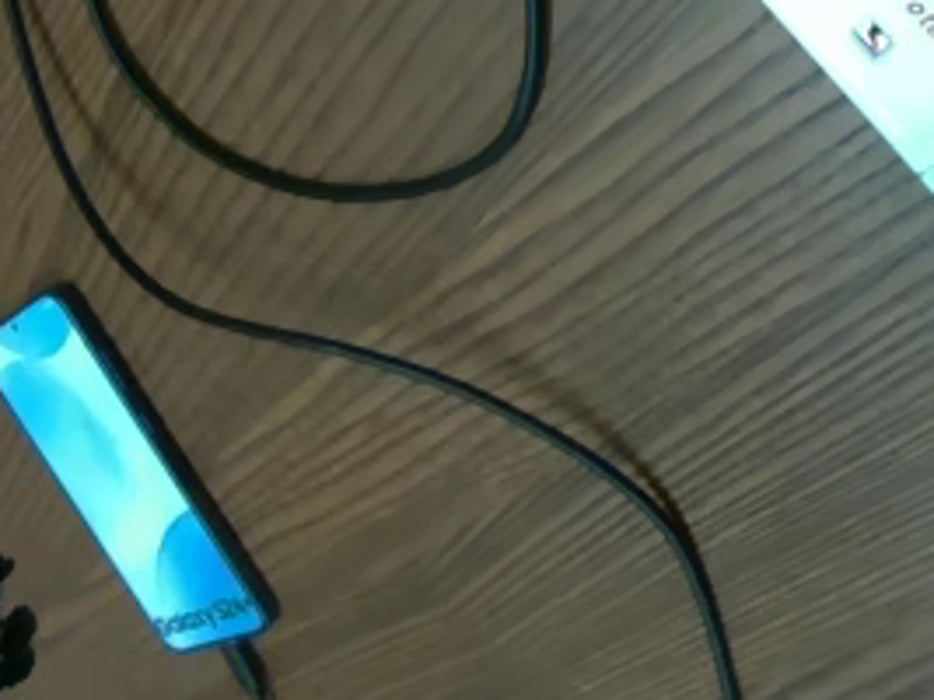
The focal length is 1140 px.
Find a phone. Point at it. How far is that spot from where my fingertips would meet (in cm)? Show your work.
Where the fingertips would meet: pixel (543, 633), depth ≈ 9.5 cm
Phone: pixel (61, 379), depth ≈ 44.9 cm
Ahead = object depth − fingertip depth = 44.9 − 9.5 = 35.4 cm
Right of the fingertips ≈ -19.2 cm
Down from the fingertips ≈ 3.0 cm
Distance = √(ahead² + right² + down²) = √(35.4² + (-19.2)² + 3.0²) = 40.4 cm
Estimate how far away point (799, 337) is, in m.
0.299
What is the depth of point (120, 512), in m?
0.464
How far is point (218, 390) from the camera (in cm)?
41.9
